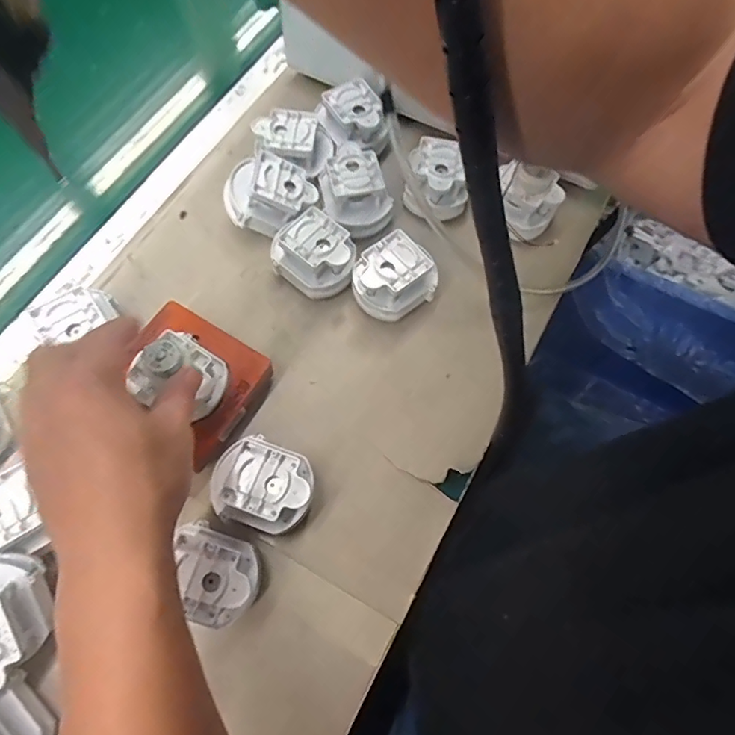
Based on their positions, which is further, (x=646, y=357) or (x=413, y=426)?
(x=646, y=357)

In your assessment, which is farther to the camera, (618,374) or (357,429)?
(618,374)

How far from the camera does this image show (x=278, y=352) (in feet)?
1.423

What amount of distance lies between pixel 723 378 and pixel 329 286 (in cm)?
62.4

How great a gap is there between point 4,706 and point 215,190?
41.2 cm

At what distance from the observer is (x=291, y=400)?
1.377 feet

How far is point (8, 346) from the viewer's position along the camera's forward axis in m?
0.425

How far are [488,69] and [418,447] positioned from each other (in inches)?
10.98

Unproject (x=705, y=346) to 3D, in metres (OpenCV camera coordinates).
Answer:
(0.460, -0.029, 0.707)

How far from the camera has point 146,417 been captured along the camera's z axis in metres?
0.269

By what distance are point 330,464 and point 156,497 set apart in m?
0.171

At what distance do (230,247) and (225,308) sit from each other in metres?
0.060

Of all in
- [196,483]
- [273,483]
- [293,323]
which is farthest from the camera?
[293,323]

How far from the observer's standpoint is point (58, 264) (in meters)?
0.460

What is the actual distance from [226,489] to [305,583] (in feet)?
0.304

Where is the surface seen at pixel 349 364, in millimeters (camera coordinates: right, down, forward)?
(-15, -2, 429)

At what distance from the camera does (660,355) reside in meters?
0.749

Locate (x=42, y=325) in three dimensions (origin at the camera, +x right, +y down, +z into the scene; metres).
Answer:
(-0.236, -0.031, 0.377)

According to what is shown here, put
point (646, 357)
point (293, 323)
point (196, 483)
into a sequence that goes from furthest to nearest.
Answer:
point (646, 357) > point (293, 323) > point (196, 483)

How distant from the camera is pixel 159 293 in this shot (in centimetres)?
44.4

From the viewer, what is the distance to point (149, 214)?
1.555 ft

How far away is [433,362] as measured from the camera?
1.441 ft

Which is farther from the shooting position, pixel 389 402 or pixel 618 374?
pixel 618 374
